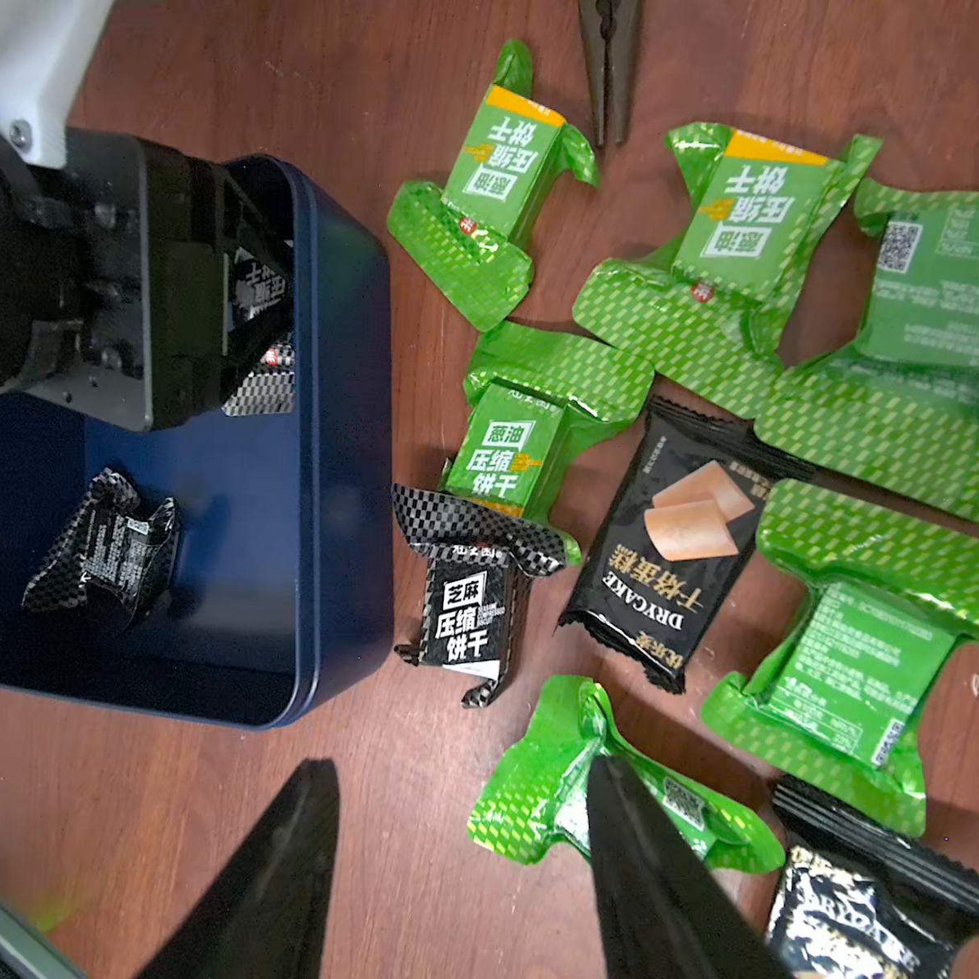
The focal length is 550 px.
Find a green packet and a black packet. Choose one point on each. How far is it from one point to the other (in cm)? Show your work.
Green packet: at (913, 589), depth ≈ 15.6 cm
Black packet: at (647, 603), depth ≈ 17.7 cm
Offset in the image plane ≈ 7.0 cm
Depth offset = 17.7 - 15.6 = 2.1 cm
Straight-line distance = √(offset in the image plane² + depth offset²) = √(7.0² + 2.1²) = 7.3 cm
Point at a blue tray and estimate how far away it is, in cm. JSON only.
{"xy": [272, 630], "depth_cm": 24.7}
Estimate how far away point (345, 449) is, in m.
0.195
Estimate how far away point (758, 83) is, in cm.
18.4
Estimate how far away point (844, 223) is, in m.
0.174
